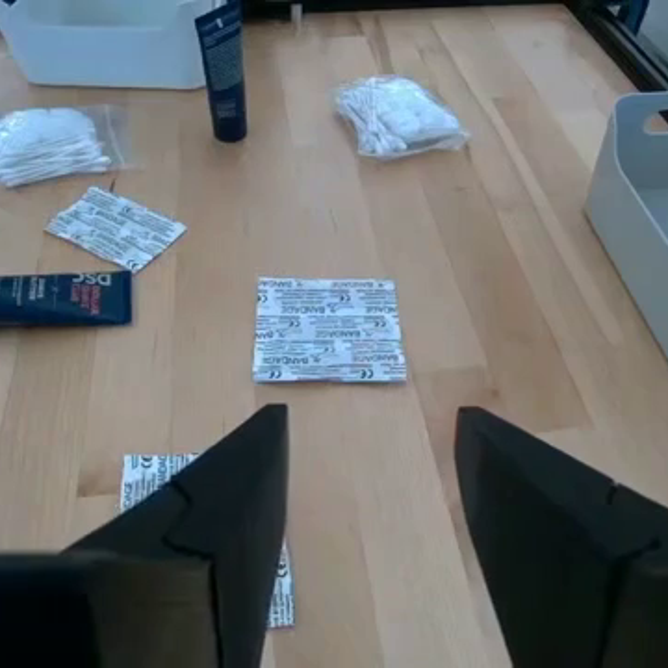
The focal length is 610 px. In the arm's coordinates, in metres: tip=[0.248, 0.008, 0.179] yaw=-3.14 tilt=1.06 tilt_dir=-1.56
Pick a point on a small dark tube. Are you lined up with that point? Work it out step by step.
Small dark tube: at (51, 297)
Spot straight below the gripper: below the image
Offset right in the image ≈ -0.177 m
Offset up in the image ≈ 0.197 m
Image right, in the arm's axes = (cos(yaw), sin(yaw)) = (cos(-3.14), sin(-3.14)) = (-1.000, -0.002)
Image up, in the arm's axes = (-sin(yaw), cos(yaw)) = (0.002, -1.000)
Move = offset right × image right + offset up × image up = -0.177 × (-1.000, -0.002) + 0.197 × (0.002, -1.000) = (0.177, -0.197) m
New position = tip + move = (0.248, 0.008) + (0.177, -0.197) = (0.425, -0.189) m
Length of the move = √(0.177² + (-0.197)²) = 0.265 m
Lined up (within 0.02 m)? 0.265 ≥ 0.02, so no
